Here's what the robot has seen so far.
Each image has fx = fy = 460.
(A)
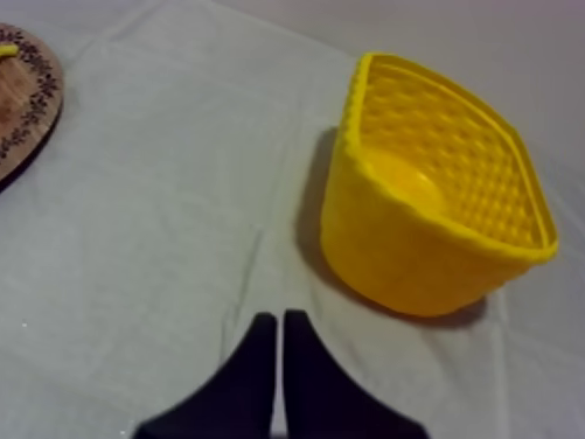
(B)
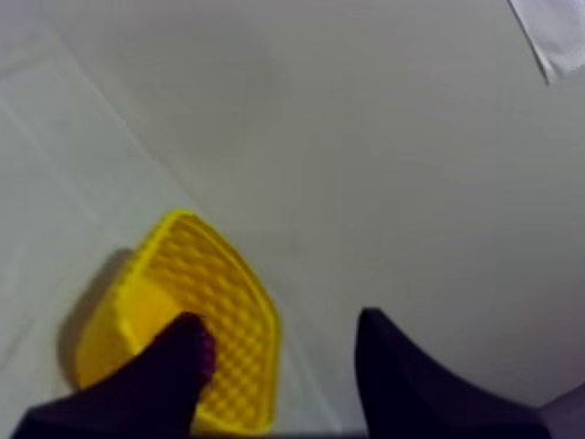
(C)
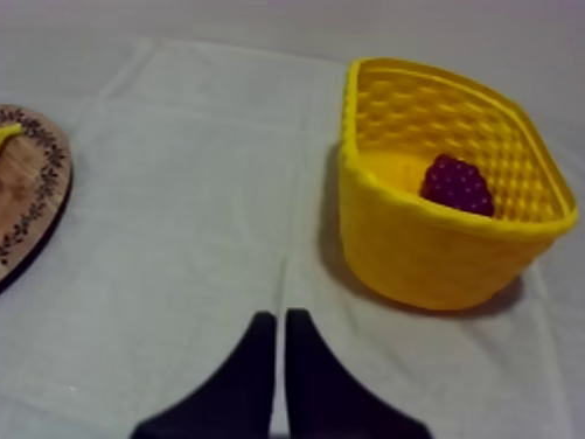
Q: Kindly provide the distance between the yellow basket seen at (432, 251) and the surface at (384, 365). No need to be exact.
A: 9 centimeters
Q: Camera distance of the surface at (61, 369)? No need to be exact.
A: 26 centimeters
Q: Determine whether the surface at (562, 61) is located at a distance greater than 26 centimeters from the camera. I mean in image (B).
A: Yes
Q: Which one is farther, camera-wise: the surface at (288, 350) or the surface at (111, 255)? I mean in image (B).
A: The surface at (288, 350)
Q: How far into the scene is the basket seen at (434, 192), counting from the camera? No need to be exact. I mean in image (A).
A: 45 centimeters
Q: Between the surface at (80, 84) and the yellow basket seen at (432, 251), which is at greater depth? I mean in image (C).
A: The surface at (80, 84)
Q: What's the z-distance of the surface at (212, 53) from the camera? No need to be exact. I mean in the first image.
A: 51 centimeters
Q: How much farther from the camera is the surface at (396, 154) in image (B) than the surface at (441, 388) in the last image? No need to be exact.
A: 36 centimeters
